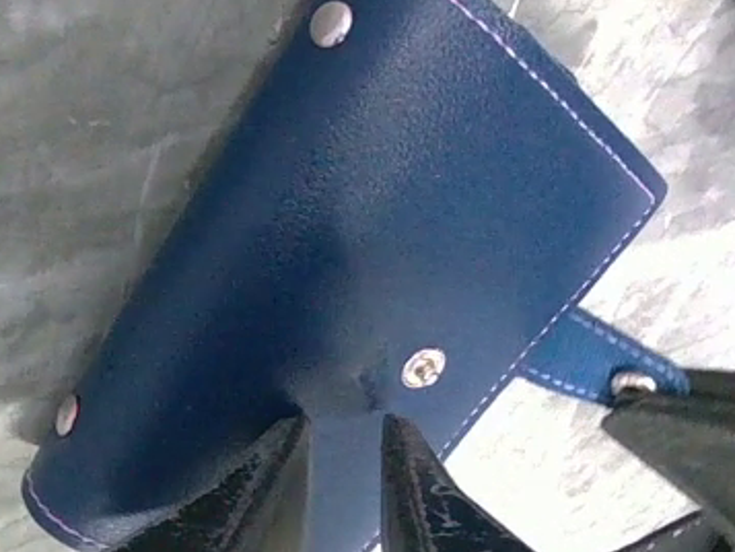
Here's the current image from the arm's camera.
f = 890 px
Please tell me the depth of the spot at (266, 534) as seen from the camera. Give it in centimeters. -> Looks like 9.8 centimeters.
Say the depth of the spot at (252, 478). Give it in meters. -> Close to 0.108 meters.
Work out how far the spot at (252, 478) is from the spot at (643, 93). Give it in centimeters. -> Looks like 13.8 centimeters.
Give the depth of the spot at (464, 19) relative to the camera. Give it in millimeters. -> It's roughly 126 millimeters from the lens.
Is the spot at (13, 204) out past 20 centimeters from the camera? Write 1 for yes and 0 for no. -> 0
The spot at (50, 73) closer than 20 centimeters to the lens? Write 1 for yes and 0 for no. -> 1
